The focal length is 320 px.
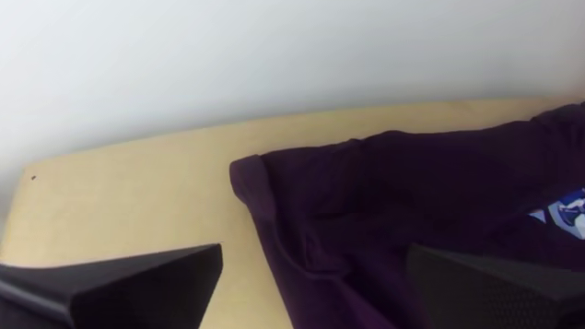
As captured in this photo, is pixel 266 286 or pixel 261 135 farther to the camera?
pixel 261 135

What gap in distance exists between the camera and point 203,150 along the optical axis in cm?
31.7

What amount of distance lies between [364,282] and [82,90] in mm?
420

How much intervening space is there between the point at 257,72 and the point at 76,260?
0.332 m

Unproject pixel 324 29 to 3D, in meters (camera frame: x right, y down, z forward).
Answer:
(0.043, -0.190, 0.420)

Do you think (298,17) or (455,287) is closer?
(455,287)

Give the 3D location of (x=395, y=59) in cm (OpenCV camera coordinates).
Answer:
(16.8, -17.5, 48.6)

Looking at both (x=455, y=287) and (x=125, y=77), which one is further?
(x=125, y=77)

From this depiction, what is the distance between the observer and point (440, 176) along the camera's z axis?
0.279 meters

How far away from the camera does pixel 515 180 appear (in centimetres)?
27.8

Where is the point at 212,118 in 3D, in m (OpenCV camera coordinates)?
(-0.119, -0.068, 0.459)

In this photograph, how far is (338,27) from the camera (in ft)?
1.385

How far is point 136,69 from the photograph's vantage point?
37.6cm

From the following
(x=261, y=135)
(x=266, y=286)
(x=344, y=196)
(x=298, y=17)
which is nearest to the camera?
(x=266, y=286)

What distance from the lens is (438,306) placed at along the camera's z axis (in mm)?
80

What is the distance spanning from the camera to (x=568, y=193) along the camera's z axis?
0.281 m

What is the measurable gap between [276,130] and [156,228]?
16.7cm

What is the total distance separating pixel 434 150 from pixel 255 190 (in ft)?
0.600

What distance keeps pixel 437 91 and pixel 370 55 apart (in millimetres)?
185

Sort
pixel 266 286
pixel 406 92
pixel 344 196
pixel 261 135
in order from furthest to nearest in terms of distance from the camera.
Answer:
1. pixel 406 92
2. pixel 261 135
3. pixel 344 196
4. pixel 266 286

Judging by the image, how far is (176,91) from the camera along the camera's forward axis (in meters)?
0.416

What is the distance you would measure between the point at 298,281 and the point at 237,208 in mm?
88

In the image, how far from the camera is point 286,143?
329mm
